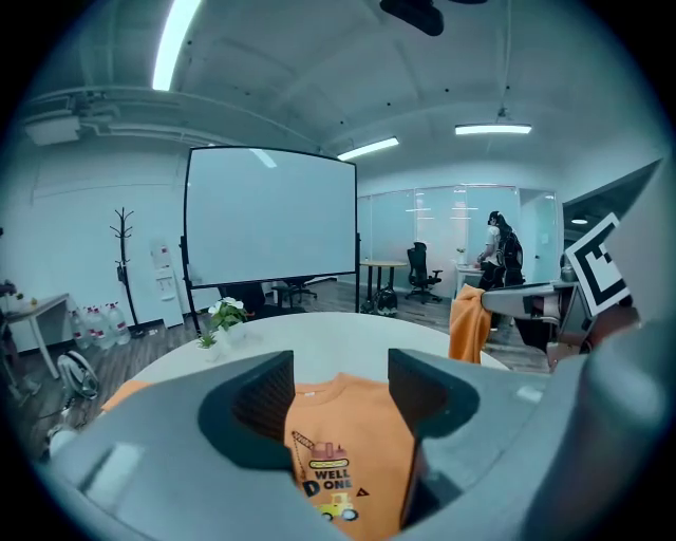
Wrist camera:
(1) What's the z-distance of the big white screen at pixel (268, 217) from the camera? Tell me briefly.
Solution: The big white screen at pixel (268, 217) appears at a camera distance of 37 inches.
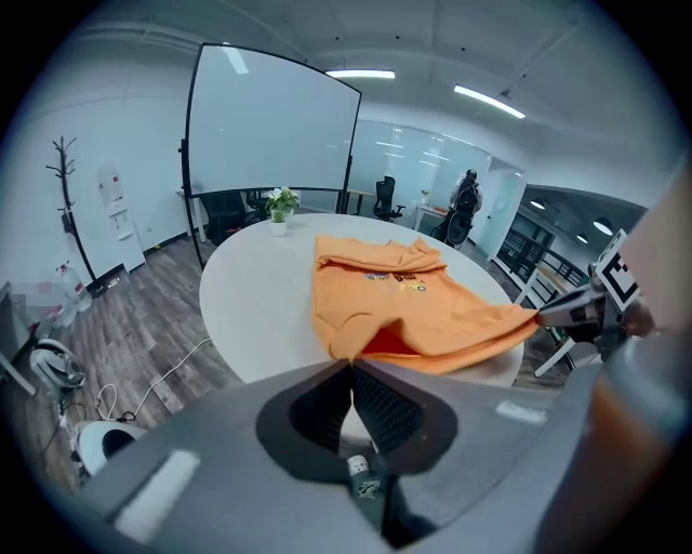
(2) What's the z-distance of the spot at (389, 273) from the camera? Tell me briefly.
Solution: The spot at (389, 273) appears at a camera distance of 15 inches.
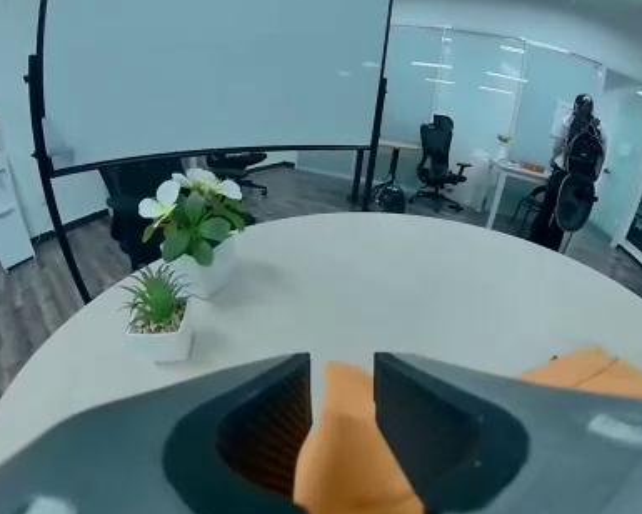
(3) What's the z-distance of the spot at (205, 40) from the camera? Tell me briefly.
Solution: The spot at (205, 40) appears at a camera distance of 21 inches.
